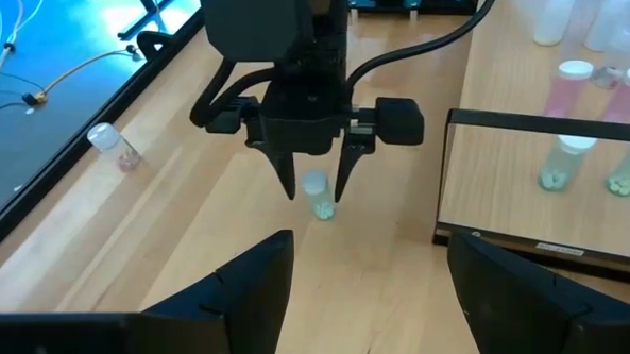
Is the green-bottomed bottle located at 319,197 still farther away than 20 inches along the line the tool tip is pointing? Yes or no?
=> No.
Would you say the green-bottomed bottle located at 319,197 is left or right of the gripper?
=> Left for the green-bottomed bottle located at 319,197.
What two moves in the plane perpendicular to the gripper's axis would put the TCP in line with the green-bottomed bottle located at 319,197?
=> The gripper should go 1.2 inches to the left and 2.6 inches down.
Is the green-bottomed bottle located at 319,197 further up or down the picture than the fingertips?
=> In the picture, the green-bottomed bottle located at 319,197 appears further up.
